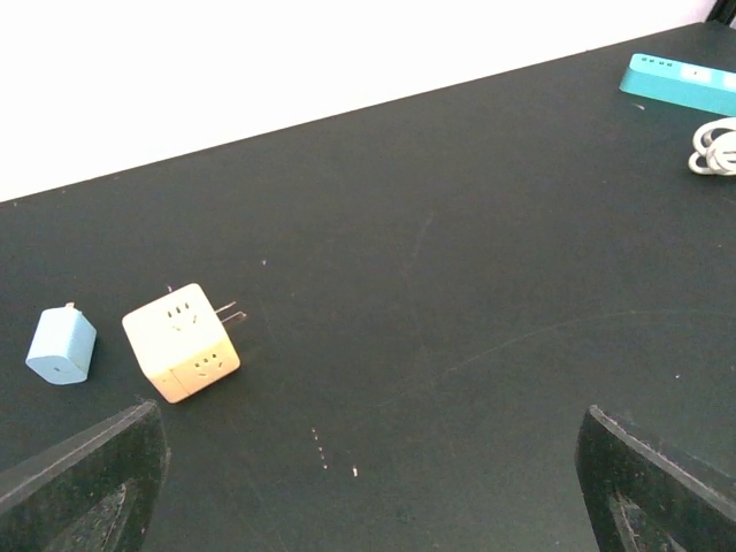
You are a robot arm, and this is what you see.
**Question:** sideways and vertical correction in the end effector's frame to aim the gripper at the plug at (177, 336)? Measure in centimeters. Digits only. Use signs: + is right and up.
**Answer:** (-13.3, -9.5)

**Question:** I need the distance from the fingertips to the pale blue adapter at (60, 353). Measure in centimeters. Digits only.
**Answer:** 30.9

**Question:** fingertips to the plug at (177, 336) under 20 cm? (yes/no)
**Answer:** No

